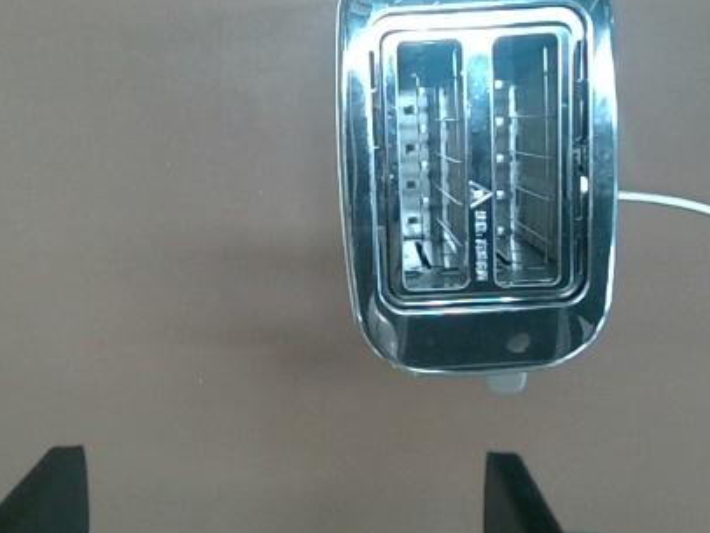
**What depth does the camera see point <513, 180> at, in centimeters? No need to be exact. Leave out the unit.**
46

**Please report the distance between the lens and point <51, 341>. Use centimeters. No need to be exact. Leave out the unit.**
59

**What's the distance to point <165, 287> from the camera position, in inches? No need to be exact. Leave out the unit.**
23

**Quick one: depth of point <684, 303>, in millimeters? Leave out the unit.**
580

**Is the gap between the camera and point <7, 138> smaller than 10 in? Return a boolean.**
False

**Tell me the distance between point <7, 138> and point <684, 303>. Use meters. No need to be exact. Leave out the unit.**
0.59

